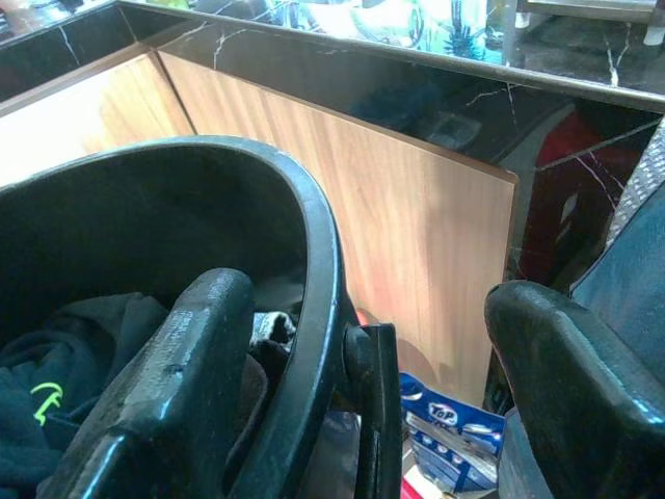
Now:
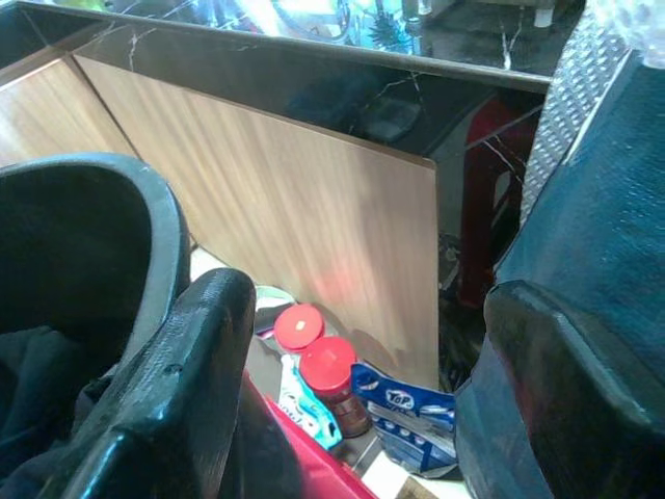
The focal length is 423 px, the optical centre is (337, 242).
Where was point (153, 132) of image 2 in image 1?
[222, 128]
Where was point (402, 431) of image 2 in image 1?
[440, 448]
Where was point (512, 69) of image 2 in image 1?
[620, 85]
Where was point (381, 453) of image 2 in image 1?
[414, 468]
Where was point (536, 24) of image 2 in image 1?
[646, 42]
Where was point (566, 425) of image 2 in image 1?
on the gripper
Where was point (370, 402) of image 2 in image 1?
[410, 413]
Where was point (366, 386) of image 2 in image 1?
[408, 396]
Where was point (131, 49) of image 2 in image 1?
[217, 48]
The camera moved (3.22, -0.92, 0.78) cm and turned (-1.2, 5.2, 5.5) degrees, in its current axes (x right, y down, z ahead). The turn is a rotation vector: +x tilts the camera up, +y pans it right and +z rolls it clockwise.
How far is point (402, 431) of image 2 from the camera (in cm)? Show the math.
Match in image 1: (440, 448)
Lens distortion: small
Corrected for the turn = (440, 448) rotated by (1.2, -5.2, -5.5) degrees = (418, 425)
Shift in x = 418 - 402 = 16 px
Pixels from centre = 418 - 337 = 81 px
Depth = (focal length · move right - pixels from centre · move ahead) / shift = (423 · 3.22 - 81 · 0.78) / 16 = (1362.06 - 63.18) / 16 = 1298.88 / 16 = 81.2 cm
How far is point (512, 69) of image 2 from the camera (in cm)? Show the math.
Match in image 1: (620, 85)
Lens distortion: small
Corrected for the turn = (620, 85) rotated by (1.2, -5.2, -5.5) degrees = (554, 60)
Shift in x = 554 - 512 = 42 px
Pixels from centre = 554 - 337 = 217 px
Depth = (focal length · move right - pixels from centre · move ahead) / shift = (423 · 3.22 - 217 · 0.78) / 42 = (1362.06 - 169.26) / 42 = 1192.8 / 42 = 28.4 cm
